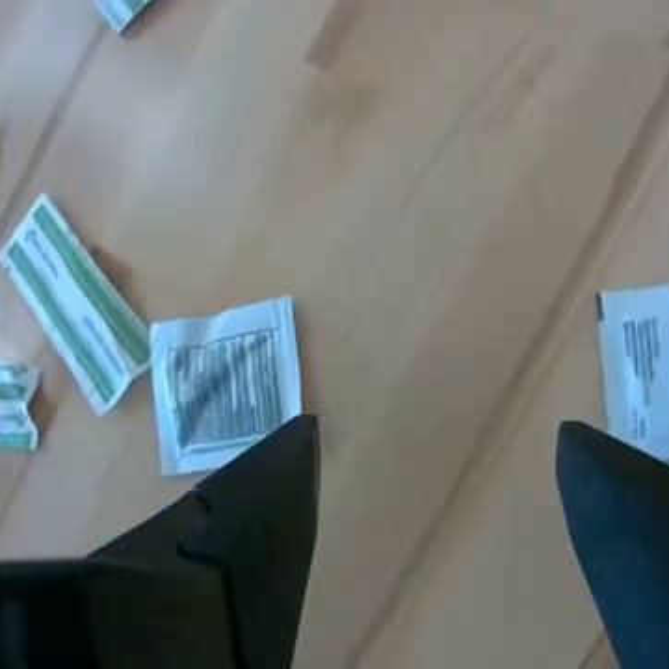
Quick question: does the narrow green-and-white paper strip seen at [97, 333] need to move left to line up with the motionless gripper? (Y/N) N
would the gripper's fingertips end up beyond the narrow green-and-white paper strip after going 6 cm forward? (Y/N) N
